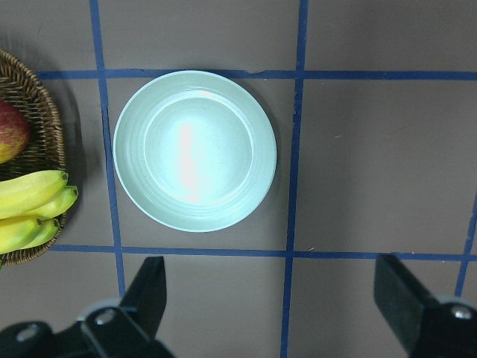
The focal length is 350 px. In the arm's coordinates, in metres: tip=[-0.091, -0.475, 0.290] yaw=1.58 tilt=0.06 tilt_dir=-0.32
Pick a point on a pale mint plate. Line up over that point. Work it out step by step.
Pale mint plate: pixel (194, 147)
Where the gripper would land: (263, 151)
Offset right in the picture ≈ -0.085 m
Offset up in the picture ≈ 0.004 m
Picture right, in the arm's axes = (cos(yaw), sin(yaw)) = (cos(1.58), sin(1.58)) = (-0.009, 1.000)
Picture up, in the arm's axes = (-sin(yaw), cos(yaw)) = (-1.000, -0.009)
Move = offset right * picture right + offset up * picture up = -0.085 * (-0.009, 1.000) + 0.004 * (-1.000, -0.009) = (-0.003, -0.085) m
Target = tip + move = (-0.091, -0.475) + (-0.003, -0.085) = (-0.094, -0.560) m
Distance to move = sqrt((-0.003)^2 + (-0.085)^2) = 0.085 m
Lined up already (within 0.02 m)? 0.085 >= 0.02, so no
